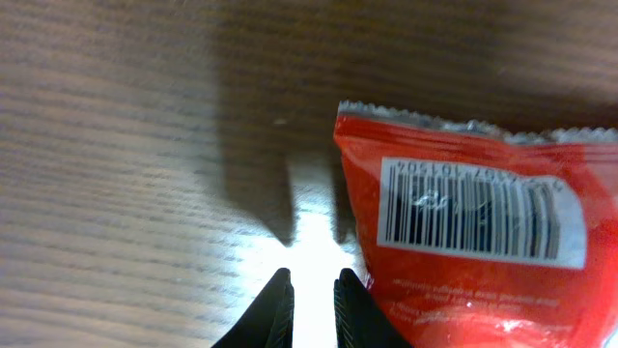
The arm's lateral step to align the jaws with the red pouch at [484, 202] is 46 mm to the right.
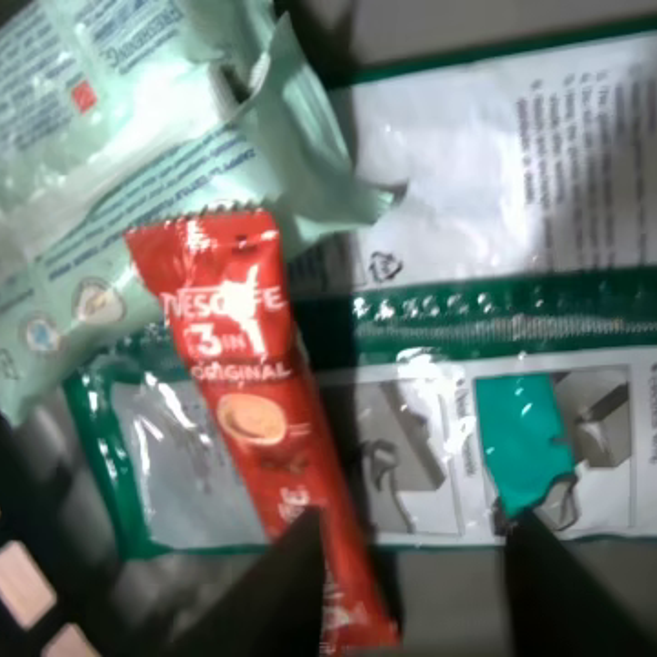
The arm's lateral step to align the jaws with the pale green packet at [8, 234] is 94 mm to the left.
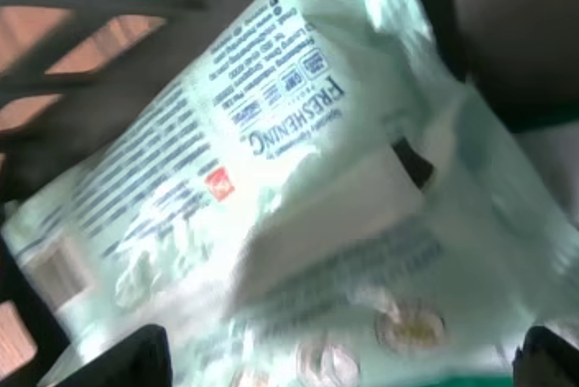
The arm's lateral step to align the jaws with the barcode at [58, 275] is 64 mm to the left.
